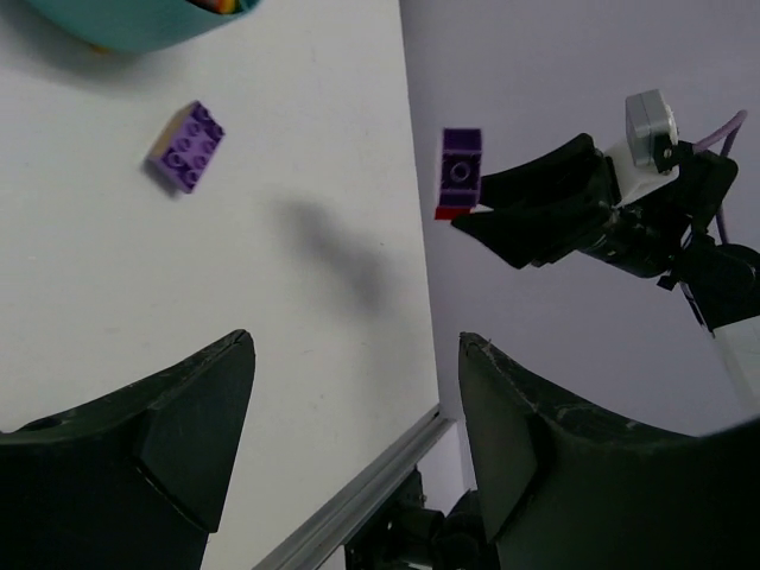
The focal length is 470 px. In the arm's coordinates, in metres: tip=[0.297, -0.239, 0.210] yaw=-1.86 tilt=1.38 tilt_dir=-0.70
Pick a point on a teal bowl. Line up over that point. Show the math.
Teal bowl: pixel (127, 26)
Going straight down, the gripper lands at: (14, 362)
Error right in the picture ≈ -0.003 m
Error up in the picture ≈ 0.176 m
Picture right, in the arm's axes = (cos(yaw), sin(yaw)) = (cos(-1.86), sin(-1.86)) = (-0.285, -0.958)
Picture up, in the arm's axes = (-sin(yaw), cos(yaw)) = (0.958, -0.285)
Move = error right · picture right + error up · picture up = -0.003 · (-0.285, -0.958) + 0.176 · (0.958, -0.285) = (0.169, -0.047) m
Goal = tip + move = (0.297, -0.239) + (0.169, -0.047) = (0.466, -0.286) m
Length of the move = √(0.169² + (-0.047)²) = 0.175 m
Lined up before the move (within 0.02 m)? 0.175 ≥ 0.02, so no
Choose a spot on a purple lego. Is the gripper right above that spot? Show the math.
Purple lego: pixel (183, 151)
Going straight down, the gripper lands at: (14, 362)
Error right in the picture ≈ 0.066 m
Error up in the picture ≈ 0.146 m
Picture right, in the arm's axes = (cos(yaw), sin(yaw)) = (cos(-1.86), sin(-1.86)) = (-0.285, -0.958)
Picture up, in the arm's axes = (-sin(yaw), cos(yaw)) = (0.958, -0.285)
Move = error right · picture right + error up · picture up = 0.066 · (-0.285, -0.958) + 0.146 · (0.958, -0.285) = (0.121, -0.105) m
Goal = tip + move = (0.297, -0.239) + (0.121, -0.105) = (0.418, -0.344) m
Length of the move = √(0.121² + (-0.105)²) = 0.160 m
Lined up (within 0.02 m)? 0.160 ≥ 0.02, so no
